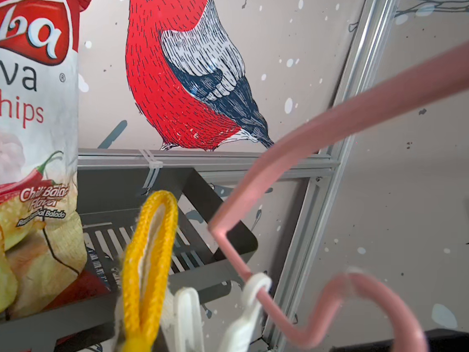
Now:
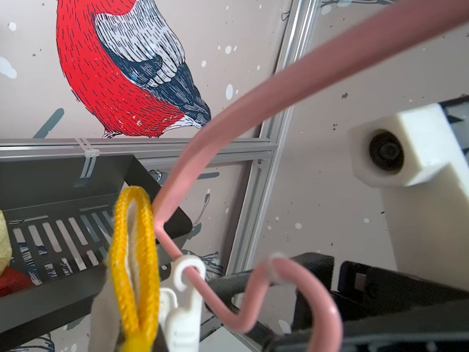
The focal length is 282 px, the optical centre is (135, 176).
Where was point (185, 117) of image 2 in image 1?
[241, 130]
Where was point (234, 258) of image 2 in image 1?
[285, 278]
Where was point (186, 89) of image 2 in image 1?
[244, 102]
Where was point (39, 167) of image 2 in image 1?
[107, 176]
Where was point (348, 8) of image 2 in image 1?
[429, 18]
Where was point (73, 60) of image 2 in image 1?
[139, 75]
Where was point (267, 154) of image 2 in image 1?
[327, 172]
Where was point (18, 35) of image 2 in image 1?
[92, 52]
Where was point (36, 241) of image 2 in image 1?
[102, 246]
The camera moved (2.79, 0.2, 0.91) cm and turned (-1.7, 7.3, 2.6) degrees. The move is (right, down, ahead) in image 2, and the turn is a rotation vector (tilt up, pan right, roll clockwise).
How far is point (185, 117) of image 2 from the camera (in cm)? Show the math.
In image 1: (241, 130)
Lens distortion: small
Without the rotation = (241, 130) rotated by (1.7, -7.3, -2.6) degrees = (200, 119)
Shift in x = 200 - 185 = 15 px
Pixels from centre = 200 - 135 = 65 px
Depth = (focal length * move right - pixels from centre * move ahead) / shift = (282 * 2.79 - 65 * 0.91) / 15 = (786.78 - 59.15) / 15 = 727.63 / 15 = 48.5 cm
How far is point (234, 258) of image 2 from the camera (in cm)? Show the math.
In image 1: (285, 278)
Lens distortion: small, but non-square pixels can throw off triangulation
Depth ~ 69.6 cm
